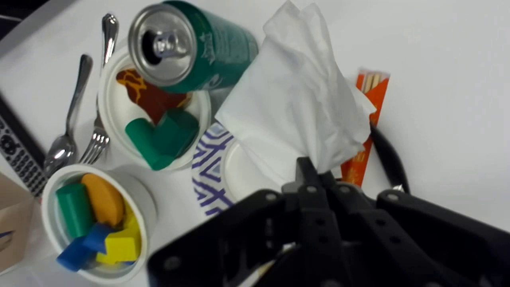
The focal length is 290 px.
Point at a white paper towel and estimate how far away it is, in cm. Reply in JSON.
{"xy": [293, 113], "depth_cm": 16.4}
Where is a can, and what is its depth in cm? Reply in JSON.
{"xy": [193, 51], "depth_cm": 18.9}
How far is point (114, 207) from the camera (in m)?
0.336
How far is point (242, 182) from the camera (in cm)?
33.4
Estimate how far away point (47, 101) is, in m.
0.403
